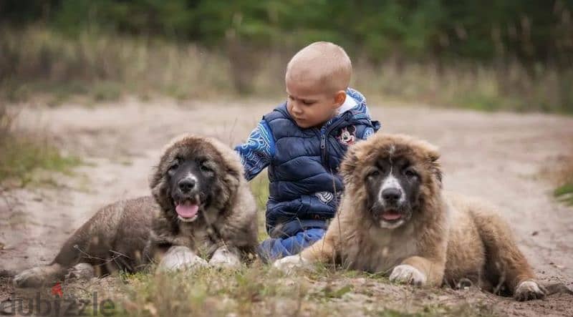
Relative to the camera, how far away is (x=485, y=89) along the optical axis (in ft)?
157

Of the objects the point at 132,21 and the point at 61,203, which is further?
the point at 132,21

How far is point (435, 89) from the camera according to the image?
4875cm

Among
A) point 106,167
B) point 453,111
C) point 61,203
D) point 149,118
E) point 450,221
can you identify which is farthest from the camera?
point 453,111

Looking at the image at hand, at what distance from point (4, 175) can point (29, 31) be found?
1097 inches

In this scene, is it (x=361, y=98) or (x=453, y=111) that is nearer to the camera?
(x=361, y=98)

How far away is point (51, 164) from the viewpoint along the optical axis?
23047 mm

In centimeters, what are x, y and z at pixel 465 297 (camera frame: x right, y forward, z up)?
(114, 1123, -89)

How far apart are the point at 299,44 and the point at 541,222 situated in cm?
3586

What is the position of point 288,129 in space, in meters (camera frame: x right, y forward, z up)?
(0.01, 14.21, 0.23)

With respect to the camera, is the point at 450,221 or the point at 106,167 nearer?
the point at 450,221

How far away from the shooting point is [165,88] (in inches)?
1633

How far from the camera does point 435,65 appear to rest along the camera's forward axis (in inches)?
2261

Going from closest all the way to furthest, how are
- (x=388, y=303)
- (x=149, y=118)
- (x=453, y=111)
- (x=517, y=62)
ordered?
(x=388, y=303)
(x=149, y=118)
(x=453, y=111)
(x=517, y=62)

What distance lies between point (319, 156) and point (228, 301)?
4468 millimetres

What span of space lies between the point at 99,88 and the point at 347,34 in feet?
97.1

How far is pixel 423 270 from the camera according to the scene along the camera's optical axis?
11578mm

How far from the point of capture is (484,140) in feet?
109

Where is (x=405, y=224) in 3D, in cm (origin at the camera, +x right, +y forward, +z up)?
(82, 1206, -45)

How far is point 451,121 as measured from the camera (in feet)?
126

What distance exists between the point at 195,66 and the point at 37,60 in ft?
17.0

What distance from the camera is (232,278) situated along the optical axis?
11039 millimetres

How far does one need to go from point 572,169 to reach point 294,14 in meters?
36.3
